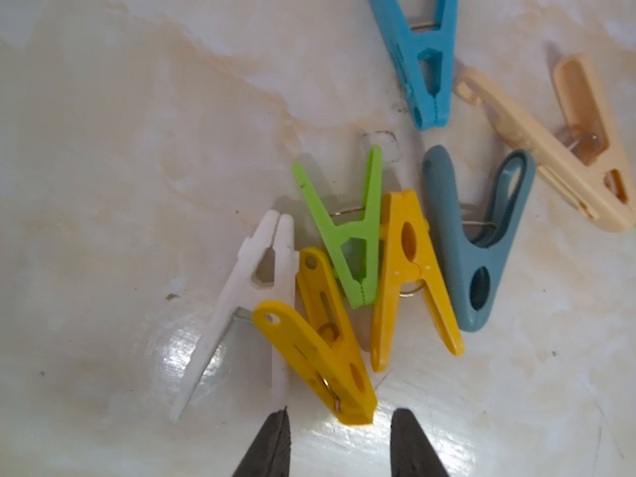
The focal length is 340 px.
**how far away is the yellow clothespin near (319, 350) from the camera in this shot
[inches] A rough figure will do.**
Somewhere near 4 inches.

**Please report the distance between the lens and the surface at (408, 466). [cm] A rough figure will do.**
The camera is 7 centimeters from the surface at (408, 466).

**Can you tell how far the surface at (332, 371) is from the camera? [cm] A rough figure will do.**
Roughly 10 centimeters from the viewpoint.

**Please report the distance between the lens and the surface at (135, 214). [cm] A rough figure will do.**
Its depth is about 11 centimeters.

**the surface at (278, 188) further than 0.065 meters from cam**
Yes.

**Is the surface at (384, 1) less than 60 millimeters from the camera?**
No.

